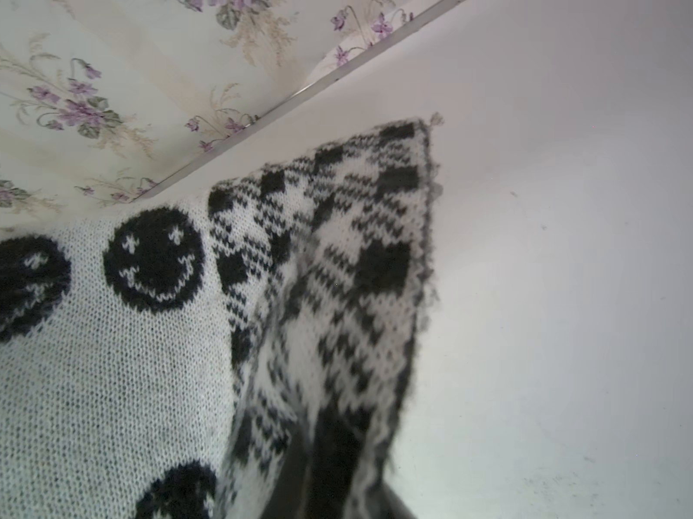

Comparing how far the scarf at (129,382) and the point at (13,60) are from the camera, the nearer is the scarf at (129,382).
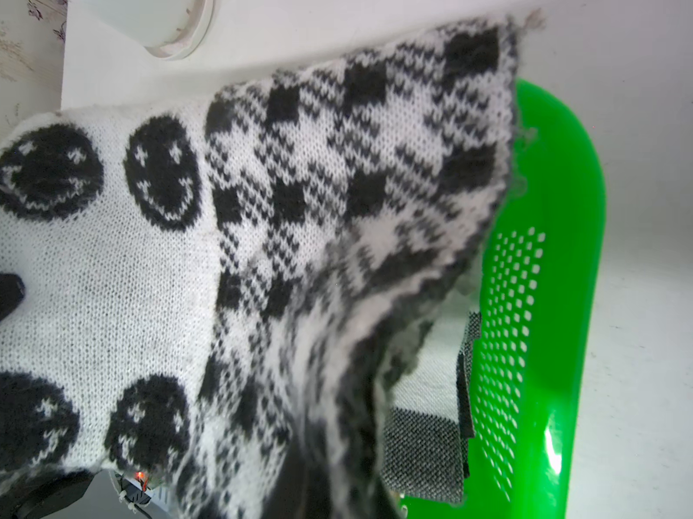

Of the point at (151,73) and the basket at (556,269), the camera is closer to the basket at (556,269).
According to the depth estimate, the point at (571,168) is 13.1 centimetres from the camera.
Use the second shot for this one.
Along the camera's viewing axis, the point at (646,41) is 20.3 centimetres out.
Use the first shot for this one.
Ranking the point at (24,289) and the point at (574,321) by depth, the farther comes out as the point at (574,321).
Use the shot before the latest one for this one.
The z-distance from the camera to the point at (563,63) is 28.1 centimetres.
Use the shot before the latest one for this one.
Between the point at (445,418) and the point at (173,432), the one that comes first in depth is the point at (173,432).
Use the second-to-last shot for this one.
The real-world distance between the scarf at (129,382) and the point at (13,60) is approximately 33.7 centimetres.
